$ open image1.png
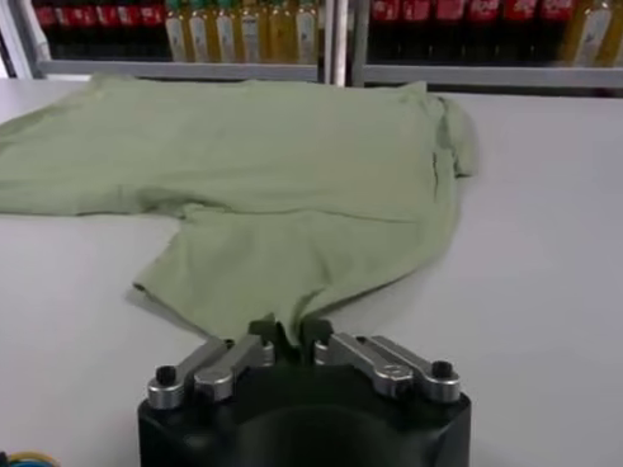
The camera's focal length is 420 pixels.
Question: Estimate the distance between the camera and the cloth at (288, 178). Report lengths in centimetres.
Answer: around 40.2 cm

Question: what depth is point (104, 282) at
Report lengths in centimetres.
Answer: around 28.9 cm

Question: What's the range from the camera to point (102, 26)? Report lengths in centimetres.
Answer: around 114.9 cm

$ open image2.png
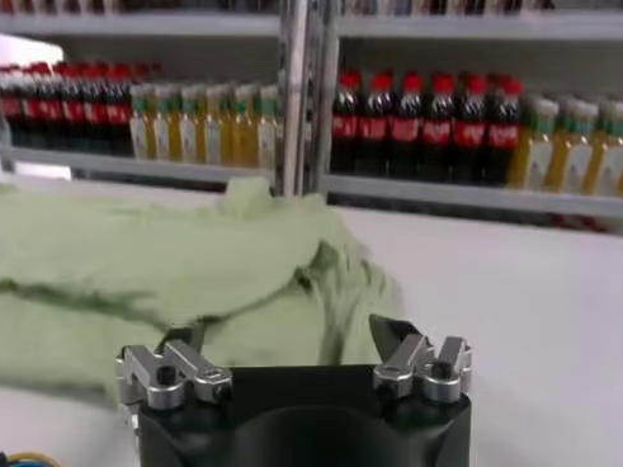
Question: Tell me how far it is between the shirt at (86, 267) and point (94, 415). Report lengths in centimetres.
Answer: around 18.8 cm

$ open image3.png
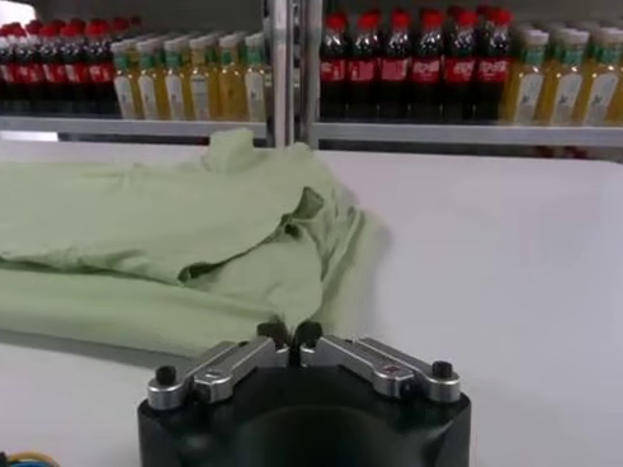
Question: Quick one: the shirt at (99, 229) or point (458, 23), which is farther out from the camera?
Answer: point (458, 23)

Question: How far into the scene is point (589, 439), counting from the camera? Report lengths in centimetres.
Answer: around 20.9 cm

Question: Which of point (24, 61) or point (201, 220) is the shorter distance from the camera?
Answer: point (201, 220)

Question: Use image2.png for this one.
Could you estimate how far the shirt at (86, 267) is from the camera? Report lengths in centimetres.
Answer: around 38.1 cm

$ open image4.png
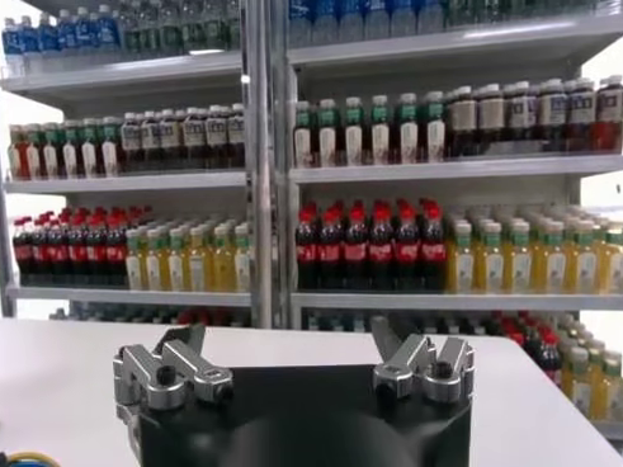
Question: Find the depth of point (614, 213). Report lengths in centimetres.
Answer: around 150.6 cm

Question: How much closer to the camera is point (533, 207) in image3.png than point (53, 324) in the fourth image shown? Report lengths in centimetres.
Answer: 36.0 cm

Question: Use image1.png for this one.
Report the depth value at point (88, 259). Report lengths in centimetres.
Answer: around 30.9 cm

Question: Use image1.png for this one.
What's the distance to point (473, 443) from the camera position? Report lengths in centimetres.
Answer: around 19.7 cm

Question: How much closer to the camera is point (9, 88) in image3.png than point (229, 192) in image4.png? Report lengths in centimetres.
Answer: 40.1 cm

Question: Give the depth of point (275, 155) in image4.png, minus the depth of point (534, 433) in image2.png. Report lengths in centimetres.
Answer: 93.2 cm

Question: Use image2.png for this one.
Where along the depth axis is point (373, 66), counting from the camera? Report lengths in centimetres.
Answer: around 124.5 cm

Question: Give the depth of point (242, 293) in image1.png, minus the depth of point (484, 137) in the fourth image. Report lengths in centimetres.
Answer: -89.5 cm

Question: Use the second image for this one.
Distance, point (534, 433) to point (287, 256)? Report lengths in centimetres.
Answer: around 25.0 cm

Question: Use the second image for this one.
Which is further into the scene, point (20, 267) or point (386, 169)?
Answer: point (386, 169)

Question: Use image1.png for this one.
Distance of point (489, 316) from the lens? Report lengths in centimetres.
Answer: around 26.3 cm

